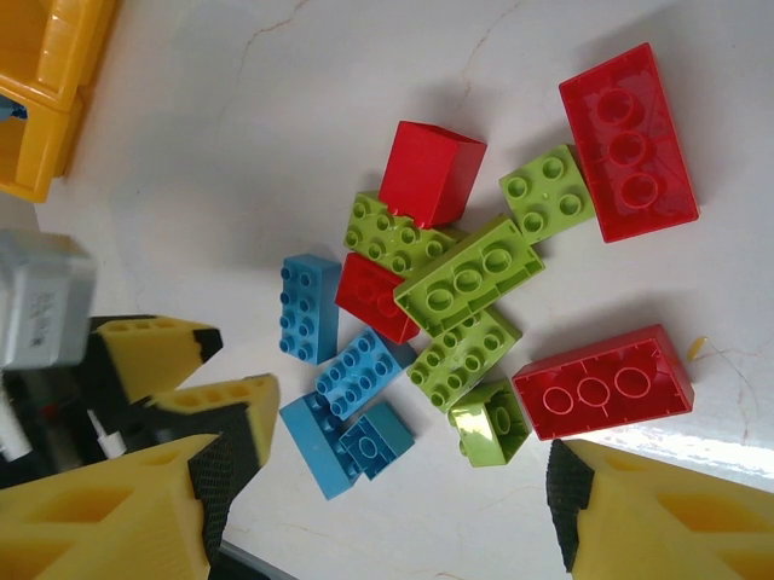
To carry something from the blue lego at (x=310, y=277) over to the red lego at (x=617, y=108), which direction in the camera image does the arm travel, left or right?
a. left
b. right
b
To push the red lego at (x=617, y=108) toward the blue lego at (x=310, y=277), should I put my hand on the left or right side of the red lego at (x=617, y=108), as seen from the camera?
a. right
b. left
a
Would the red lego at (x=617, y=108) lead if the red lego at (x=617, y=108) and the blue lego at (x=310, y=277) got reeled in toward the camera together?
a. no
b. yes
b
Suppose someone stood far beyond both objects, looking straight back toward the camera. Which would be farther from them, the red lego at (x=617, y=108) or the blue lego at (x=310, y=277)?
a. the blue lego
b. the red lego
b
